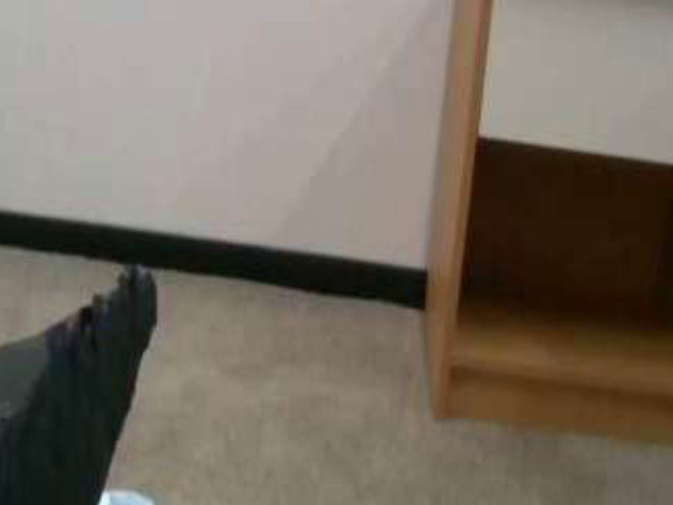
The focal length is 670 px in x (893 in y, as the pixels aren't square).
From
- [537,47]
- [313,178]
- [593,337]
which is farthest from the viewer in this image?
[313,178]

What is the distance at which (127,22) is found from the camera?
3.582ft

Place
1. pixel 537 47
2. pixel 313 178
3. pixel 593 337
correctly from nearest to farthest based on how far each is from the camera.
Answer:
pixel 537 47 < pixel 593 337 < pixel 313 178

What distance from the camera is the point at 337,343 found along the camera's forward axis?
101.1 cm

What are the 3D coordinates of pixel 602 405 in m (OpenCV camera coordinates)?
(0.342, 0.147, 0.835)

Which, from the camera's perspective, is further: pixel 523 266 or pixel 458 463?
pixel 523 266

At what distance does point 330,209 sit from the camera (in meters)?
1.137

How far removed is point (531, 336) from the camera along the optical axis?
902 mm

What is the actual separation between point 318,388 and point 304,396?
0.99 inches

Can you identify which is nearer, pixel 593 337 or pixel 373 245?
pixel 593 337

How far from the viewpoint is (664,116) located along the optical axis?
28.99 inches

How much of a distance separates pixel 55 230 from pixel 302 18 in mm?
504

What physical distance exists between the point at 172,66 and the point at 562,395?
70.8 cm

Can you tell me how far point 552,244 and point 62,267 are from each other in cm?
81.6

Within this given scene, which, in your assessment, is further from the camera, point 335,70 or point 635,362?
point 335,70

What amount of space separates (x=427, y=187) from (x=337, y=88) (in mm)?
190

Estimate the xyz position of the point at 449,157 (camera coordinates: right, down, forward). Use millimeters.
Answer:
(156, -96, 911)

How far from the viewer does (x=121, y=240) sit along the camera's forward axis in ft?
3.847

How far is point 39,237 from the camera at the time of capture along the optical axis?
118.5 cm

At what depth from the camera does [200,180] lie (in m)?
1.145

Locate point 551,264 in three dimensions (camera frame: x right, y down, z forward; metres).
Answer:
(0.364, 0.016, 1.113)

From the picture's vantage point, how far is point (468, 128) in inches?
30.01

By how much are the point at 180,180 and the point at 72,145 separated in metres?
0.183
